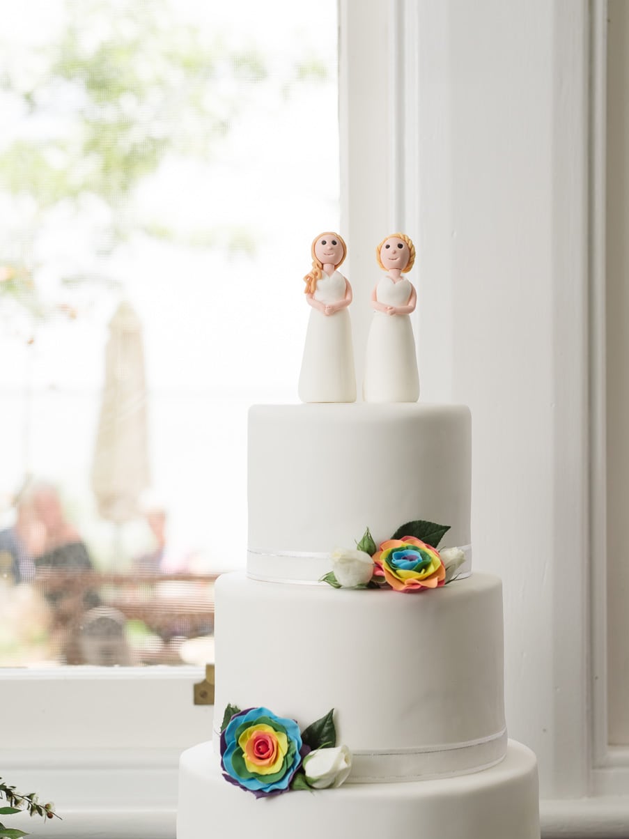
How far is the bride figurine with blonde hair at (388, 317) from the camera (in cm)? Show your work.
Edges: (392, 234), (392, 403)
True span ≈ 11.4 cm
Span in the image = 403 - 234 = 169 px
Focal length ≈ 2690 px
Distance = focal length * true span / span in the image = 2690 * 11.4 / 169 = 181.5 cm
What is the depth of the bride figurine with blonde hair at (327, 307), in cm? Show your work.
Edges: (328, 231), (327, 402)
True span ≈ 11.4 cm
Span in the image = sqrt((328 - 327)^2 + (402 - 231)^2) = 171 px
Distance = focal length * true span / span in the image = 2690 * 11.4 / 171 = 179.3 cm
